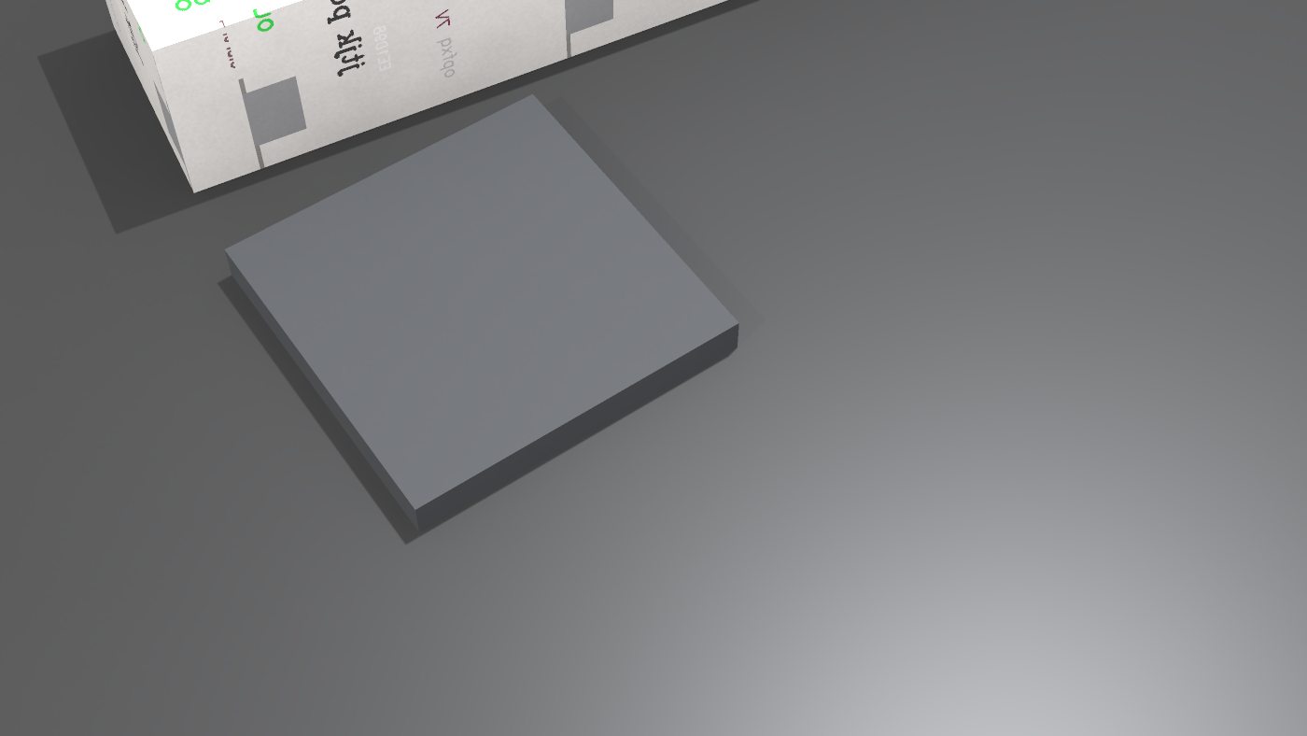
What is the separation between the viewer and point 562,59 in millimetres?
373

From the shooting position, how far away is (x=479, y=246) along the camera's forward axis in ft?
1.109

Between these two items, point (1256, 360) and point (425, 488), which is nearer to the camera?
point (425, 488)

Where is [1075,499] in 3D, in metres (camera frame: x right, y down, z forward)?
(0.070, 0.022, 0.318)

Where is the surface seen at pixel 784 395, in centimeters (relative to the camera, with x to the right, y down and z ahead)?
(2.3, 0.5, 32.9)

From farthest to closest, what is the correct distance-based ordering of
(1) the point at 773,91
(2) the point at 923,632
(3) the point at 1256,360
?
(1) the point at 773,91 > (3) the point at 1256,360 > (2) the point at 923,632

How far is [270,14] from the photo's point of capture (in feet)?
1.079

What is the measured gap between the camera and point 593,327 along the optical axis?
0.328 metres

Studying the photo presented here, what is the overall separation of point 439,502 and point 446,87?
0.092m

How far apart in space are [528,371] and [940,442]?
0.232 feet

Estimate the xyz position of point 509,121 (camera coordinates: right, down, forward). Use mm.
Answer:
(-27, -46, 355)

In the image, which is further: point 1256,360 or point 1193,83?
point 1193,83

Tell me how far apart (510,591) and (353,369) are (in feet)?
0.157

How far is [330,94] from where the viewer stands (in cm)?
35.0

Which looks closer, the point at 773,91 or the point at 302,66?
the point at 302,66

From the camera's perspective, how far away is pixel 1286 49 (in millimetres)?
377

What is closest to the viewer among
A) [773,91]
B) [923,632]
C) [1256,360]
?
[923,632]

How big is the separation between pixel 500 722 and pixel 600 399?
0.188 ft

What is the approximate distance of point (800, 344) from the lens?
336 mm

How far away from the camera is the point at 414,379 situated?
0.322m

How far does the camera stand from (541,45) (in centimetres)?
36.7

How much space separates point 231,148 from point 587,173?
65mm
